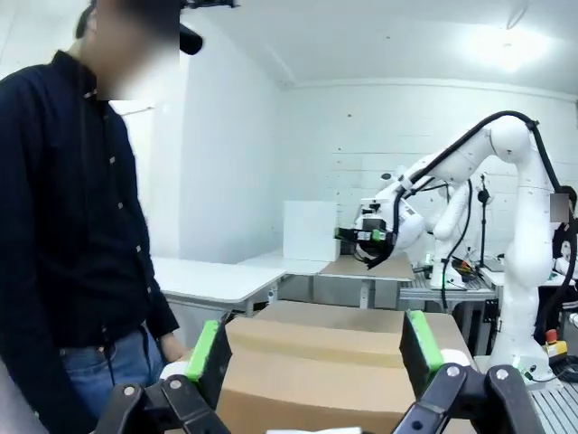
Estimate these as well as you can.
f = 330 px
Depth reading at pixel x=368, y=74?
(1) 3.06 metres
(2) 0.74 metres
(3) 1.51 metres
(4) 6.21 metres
1
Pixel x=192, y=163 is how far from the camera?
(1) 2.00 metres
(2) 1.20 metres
1
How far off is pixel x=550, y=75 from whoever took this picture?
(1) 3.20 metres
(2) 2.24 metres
2
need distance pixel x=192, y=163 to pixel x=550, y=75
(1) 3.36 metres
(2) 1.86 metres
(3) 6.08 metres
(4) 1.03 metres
1
